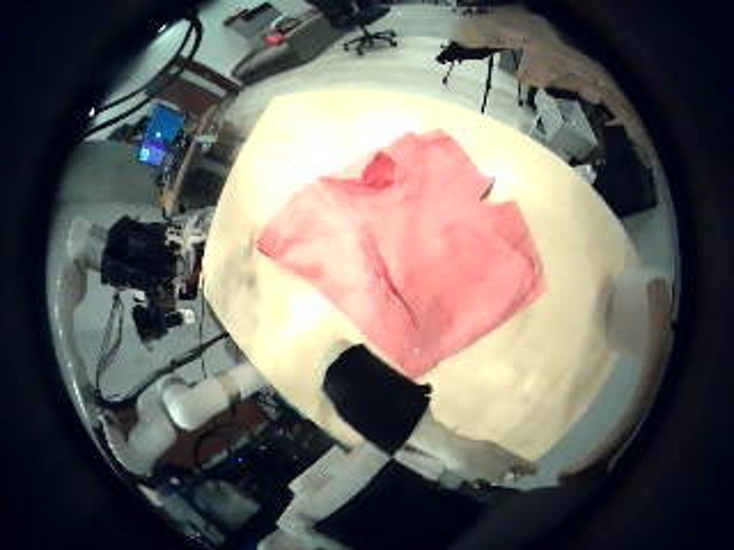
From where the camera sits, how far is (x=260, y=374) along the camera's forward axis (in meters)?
0.408

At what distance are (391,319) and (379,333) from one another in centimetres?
3.0

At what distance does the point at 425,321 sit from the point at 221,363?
197.6cm

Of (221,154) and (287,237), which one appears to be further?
(221,154)

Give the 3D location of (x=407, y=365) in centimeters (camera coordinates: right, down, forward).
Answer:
(7.1, 14.7, 24.1)

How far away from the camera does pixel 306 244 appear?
28.6 centimetres

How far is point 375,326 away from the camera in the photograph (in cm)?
26.0

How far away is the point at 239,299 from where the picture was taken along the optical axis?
414 millimetres

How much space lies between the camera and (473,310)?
20.5 cm

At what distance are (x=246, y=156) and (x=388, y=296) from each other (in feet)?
1.934

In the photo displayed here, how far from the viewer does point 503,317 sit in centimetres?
19.1

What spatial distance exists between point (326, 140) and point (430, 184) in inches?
9.56

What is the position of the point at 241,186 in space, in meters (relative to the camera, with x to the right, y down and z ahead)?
(-0.352, -0.248, 0.415)

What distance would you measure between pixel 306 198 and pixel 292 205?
28 mm

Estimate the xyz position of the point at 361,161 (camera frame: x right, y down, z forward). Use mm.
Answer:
(0, -196, 278)

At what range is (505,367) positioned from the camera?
0.200 meters

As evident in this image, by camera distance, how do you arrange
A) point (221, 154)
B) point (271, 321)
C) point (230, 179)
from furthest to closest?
point (221, 154), point (230, 179), point (271, 321)

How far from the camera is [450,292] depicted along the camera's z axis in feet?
0.716

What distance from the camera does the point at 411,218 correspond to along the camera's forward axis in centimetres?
22.5

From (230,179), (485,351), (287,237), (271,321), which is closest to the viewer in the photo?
(485,351)

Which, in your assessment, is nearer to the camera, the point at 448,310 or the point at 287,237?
the point at 448,310

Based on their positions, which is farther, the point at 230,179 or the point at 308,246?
the point at 230,179

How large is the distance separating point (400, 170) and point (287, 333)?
0.382 metres
